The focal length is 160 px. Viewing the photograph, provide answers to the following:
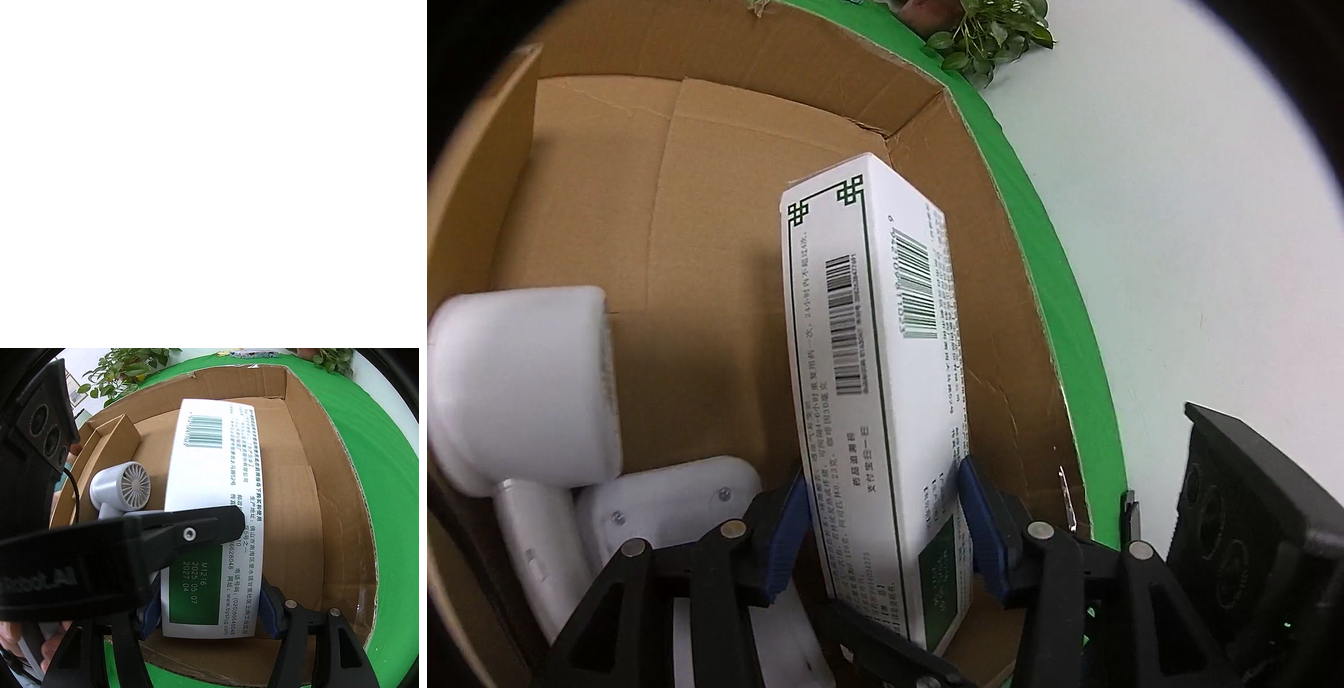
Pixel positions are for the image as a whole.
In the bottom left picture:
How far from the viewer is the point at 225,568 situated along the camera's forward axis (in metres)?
0.098

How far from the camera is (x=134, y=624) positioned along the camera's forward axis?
61mm

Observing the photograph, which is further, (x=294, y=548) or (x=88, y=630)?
(x=294, y=548)

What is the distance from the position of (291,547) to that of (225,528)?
0.262 feet

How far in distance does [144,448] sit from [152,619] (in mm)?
257

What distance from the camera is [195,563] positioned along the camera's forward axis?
98 millimetres

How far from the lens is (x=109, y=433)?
0.234 m

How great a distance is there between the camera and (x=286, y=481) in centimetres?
15.5

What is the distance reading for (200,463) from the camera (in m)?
0.108

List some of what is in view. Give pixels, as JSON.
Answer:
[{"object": "green table cover", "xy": [380, 434]}]

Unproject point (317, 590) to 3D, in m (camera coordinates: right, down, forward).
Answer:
(0.097, 0.062, 0.110)

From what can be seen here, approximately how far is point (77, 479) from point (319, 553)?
1.118 feet

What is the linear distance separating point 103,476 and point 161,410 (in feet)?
0.699

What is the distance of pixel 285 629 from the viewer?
59 millimetres

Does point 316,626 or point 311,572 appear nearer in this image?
point 316,626

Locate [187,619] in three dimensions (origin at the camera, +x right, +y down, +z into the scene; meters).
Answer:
(-0.015, 0.066, 0.091)

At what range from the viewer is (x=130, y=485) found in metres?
0.167

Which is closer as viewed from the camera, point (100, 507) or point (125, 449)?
point (100, 507)
